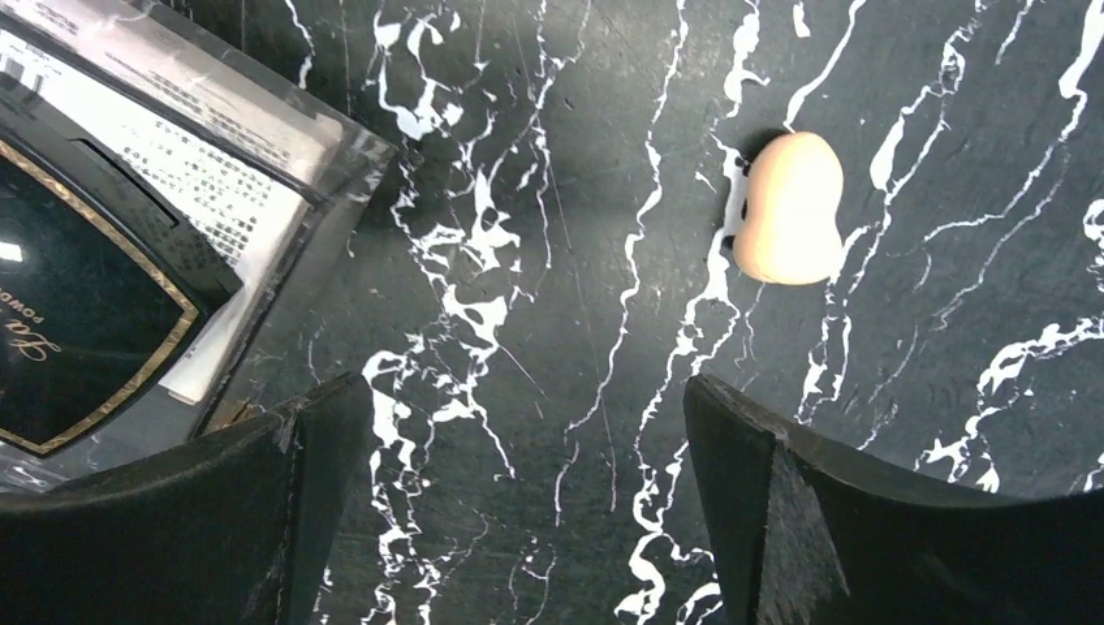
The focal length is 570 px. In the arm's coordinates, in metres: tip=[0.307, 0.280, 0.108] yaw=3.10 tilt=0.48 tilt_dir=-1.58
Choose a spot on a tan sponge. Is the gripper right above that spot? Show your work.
Tan sponge: pixel (784, 208)
Going straight down, the gripper lands at: (533, 273)
Offset right in the image ≈ 0.090 m
Offset up in the image ≈ 0.033 m
Image right, in the arm's axes = (cos(yaw), sin(yaw)) = (cos(3.10), sin(3.10)) = (-0.999, 0.042)
Image up, in the arm's axes = (-sin(yaw), cos(yaw)) = (-0.042, -0.999)
Move = offset right * image right + offset up * image up = 0.090 * (-0.999, 0.042) + 0.033 * (-0.042, -0.999) = (-0.091, -0.029) m
Goal = tip + move = (0.307, 0.280) + (-0.091, -0.029) = (0.216, 0.251) m
Distance to move = sqrt((-0.091)^2 + (-0.029)^2) = 0.096 m
Lined up (within 0.02 m)? 0.096 >= 0.02, so no
